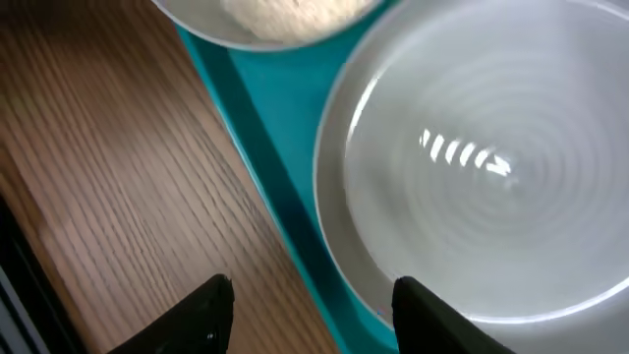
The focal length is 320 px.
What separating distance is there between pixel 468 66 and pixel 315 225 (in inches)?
4.33

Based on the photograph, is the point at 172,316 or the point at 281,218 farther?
the point at 281,218

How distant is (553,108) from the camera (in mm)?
148

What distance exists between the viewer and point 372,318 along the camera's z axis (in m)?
0.185

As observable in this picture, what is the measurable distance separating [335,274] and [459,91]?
0.116m

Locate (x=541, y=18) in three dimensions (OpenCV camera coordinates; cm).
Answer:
(10.0, -6.8, 13.7)

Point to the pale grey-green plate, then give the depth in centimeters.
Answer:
[472,167], 15.7 centimeters

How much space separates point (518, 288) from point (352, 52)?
5.79 inches

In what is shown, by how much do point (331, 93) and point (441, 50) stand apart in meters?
0.055

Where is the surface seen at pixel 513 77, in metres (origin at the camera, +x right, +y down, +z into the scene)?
(0.093, -0.046, 0.146)

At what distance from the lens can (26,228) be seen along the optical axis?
0.690 feet

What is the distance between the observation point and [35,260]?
212 mm

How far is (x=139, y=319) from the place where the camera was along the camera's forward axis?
0.211 m

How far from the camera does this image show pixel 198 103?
179 mm

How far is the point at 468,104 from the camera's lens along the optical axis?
5.95 inches

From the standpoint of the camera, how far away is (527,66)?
0.144 meters

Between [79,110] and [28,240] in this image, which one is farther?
[28,240]

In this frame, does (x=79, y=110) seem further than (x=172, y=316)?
Yes
